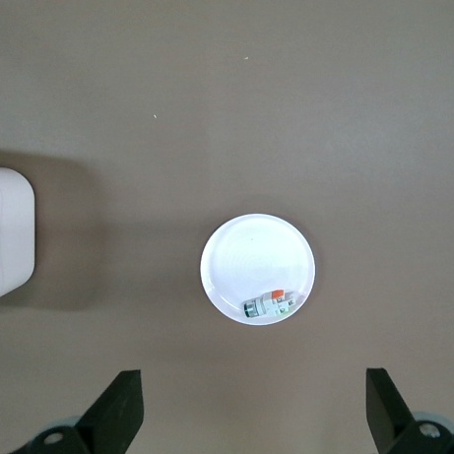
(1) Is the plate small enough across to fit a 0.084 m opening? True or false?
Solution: False.
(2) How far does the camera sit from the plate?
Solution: That's 0.626 m.
